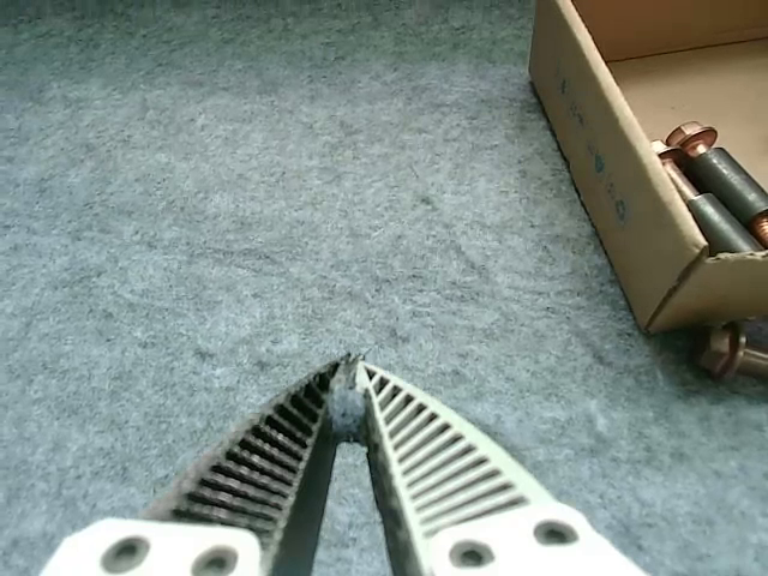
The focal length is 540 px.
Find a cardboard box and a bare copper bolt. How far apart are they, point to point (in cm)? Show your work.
Cardboard box: pixel (625, 71), depth ≈ 26.9 cm
Bare copper bolt: pixel (724, 353), depth ≈ 17.4 cm
Offset in the image plane ≈ 12.9 cm
Depth offset = 26.9 - 17.4 = 9.5 cm
Total distance = sqrt(offset in the image plane^2 + depth offset^2) = sqrt(12.9^2 + 9.5^2) = 16.0 cm
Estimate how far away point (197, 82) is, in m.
0.303
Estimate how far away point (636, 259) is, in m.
0.189
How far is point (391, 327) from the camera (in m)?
0.207
